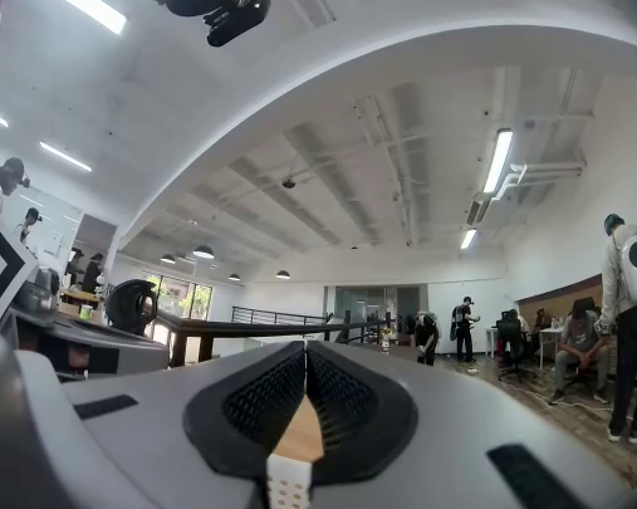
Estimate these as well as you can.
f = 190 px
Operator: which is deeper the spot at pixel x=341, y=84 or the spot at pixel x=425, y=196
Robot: the spot at pixel x=425, y=196
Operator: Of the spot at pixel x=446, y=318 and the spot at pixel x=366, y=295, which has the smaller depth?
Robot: the spot at pixel x=446, y=318
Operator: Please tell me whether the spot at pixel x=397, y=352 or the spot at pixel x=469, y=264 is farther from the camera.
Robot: the spot at pixel x=469, y=264
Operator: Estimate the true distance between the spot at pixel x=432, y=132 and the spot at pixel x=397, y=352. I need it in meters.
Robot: 2.88 meters
